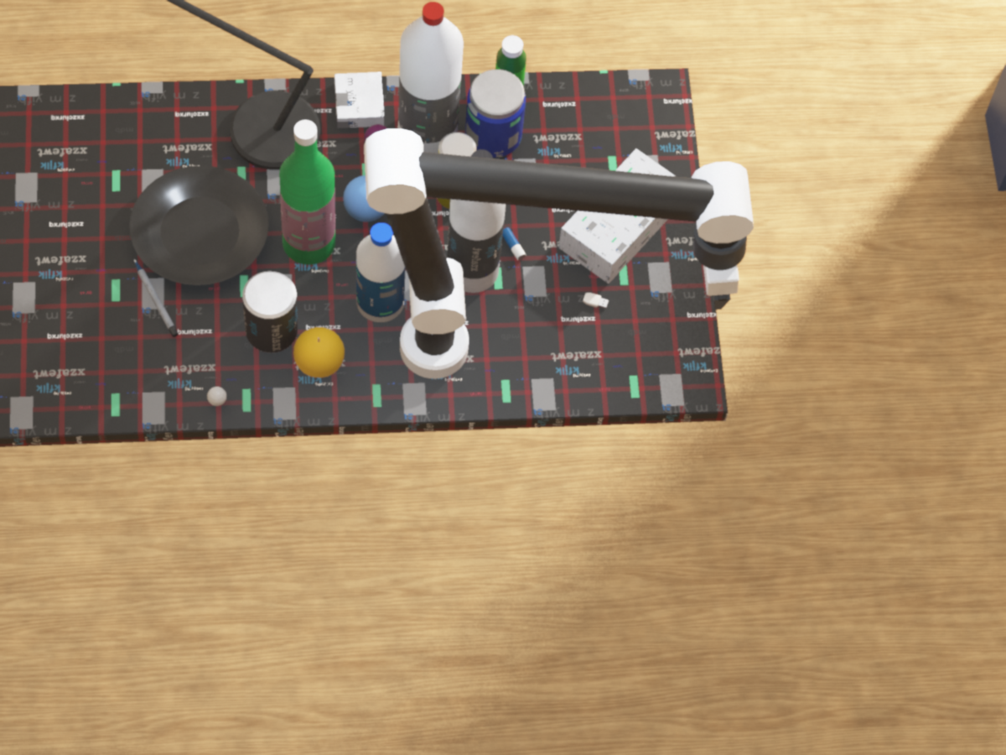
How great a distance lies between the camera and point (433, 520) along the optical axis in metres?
4.472

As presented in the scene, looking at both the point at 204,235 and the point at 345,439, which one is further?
the point at 345,439

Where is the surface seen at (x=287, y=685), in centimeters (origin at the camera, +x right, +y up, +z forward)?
(-36.1, -51.5, 432.2)

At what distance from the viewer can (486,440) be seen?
454.6 cm

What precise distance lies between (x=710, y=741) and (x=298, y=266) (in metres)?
1.169

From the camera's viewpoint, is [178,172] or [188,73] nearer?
[178,172]

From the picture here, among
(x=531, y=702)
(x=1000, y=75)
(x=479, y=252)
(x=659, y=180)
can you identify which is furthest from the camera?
(x=1000, y=75)

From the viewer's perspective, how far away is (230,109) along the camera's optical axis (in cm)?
382.3

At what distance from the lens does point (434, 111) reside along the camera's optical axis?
12.111 ft

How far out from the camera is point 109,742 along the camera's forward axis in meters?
4.262

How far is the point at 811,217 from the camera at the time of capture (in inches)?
188.48

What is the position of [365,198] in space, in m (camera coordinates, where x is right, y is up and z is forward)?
(-0.197, 0.256, 3.693)

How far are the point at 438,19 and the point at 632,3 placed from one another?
150.0 centimetres

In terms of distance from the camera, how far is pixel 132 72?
485.5cm

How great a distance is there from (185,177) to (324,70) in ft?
3.852

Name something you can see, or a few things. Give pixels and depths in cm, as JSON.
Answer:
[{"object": "jar", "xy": [495, 112], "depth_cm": 370.4}, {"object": "bottle", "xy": [430, 77], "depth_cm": 361.4}]

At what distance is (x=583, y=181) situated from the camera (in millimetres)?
3269

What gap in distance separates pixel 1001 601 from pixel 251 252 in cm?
154.4
